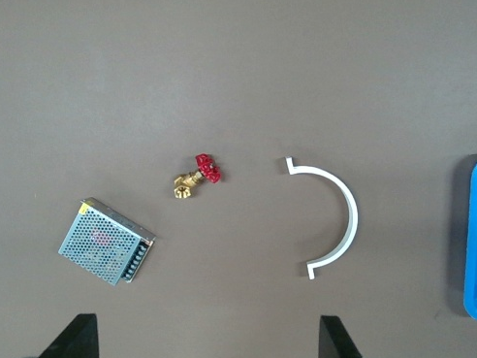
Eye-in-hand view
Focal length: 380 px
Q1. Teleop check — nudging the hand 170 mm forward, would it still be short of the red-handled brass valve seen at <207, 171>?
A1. Yes.

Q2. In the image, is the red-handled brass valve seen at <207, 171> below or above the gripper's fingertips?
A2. In the image, the red-handled brass valve seen at <207, 171> is above the gripper's fingertips.

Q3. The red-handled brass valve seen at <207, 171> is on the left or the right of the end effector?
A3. Left, that's it.

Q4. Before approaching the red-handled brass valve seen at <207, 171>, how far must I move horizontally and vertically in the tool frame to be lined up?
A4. Shift 27 mm left and 61 mm up.

